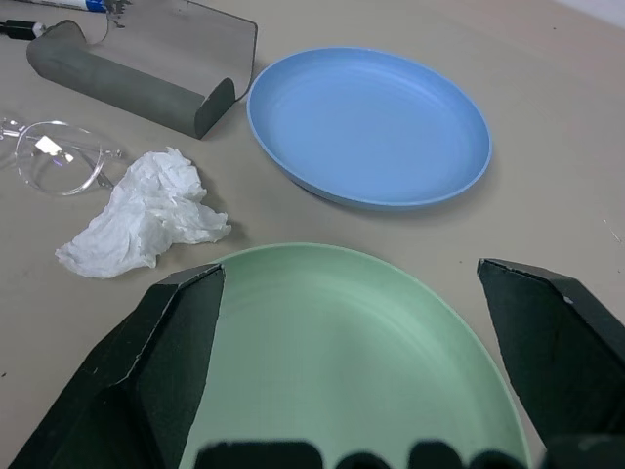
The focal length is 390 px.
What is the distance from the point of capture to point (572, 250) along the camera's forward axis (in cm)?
25.9

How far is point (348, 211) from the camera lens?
0.828 feet

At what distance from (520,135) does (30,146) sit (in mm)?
372

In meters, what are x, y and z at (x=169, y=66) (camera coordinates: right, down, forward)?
(-0.110, -0.135, 0.308)

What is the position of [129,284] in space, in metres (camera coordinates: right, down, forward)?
(-0.094, 0.027, 0.203)

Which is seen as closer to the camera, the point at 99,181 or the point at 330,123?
the point at 99,181

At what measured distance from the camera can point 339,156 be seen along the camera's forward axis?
281mm

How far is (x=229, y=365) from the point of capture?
185mm

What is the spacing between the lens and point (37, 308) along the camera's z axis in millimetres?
193

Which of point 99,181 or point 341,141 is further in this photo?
point 341,141

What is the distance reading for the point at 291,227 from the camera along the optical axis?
242mm

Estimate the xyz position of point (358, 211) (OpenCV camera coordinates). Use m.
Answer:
(0.034, -0.015, 0.254)

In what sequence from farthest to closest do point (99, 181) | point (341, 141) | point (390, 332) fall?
point (341, 141) > point (99, 181) > point (390, 332)

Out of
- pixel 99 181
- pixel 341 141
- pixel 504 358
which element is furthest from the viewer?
pixel 341 141

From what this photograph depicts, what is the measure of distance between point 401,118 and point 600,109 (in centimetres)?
21.5

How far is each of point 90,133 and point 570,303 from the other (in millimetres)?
289

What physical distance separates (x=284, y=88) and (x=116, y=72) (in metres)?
0.125

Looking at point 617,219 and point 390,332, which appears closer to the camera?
point 390,332

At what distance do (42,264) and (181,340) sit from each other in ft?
0.584

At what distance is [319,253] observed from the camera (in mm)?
215

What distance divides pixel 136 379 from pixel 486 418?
7.02 inches

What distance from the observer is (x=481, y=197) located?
0.905 feet

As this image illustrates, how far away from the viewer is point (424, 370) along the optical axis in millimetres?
193
